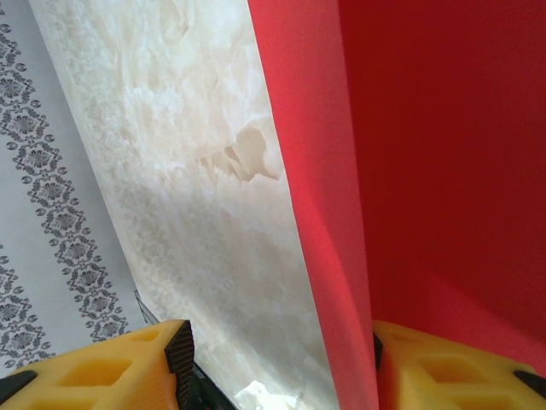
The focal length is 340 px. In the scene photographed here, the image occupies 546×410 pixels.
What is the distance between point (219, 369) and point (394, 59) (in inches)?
14.35

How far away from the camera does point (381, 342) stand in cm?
7.5

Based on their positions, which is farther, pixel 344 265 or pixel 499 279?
pixel 344 265

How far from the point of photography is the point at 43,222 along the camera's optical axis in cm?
59.6

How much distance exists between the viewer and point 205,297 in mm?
320

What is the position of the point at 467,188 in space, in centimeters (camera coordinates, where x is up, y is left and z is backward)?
(0.6, -5.4, -9.3)

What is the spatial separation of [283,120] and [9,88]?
627 millimetres

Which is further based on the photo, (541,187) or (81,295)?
(81,295)

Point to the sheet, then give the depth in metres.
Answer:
(426, 171), 0.100 metres

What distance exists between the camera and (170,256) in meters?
0.367

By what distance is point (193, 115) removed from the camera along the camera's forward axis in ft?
0.675

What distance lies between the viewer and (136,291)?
70.1 cm

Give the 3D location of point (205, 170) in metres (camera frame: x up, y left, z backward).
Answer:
(0.025, 0.044, -0.219)

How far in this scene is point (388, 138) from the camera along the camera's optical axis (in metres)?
0.106

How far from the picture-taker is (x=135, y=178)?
0.371 meters

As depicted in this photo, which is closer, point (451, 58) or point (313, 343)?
point (451, 58)

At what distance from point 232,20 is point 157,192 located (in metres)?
0.210

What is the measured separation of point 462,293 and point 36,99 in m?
0.697
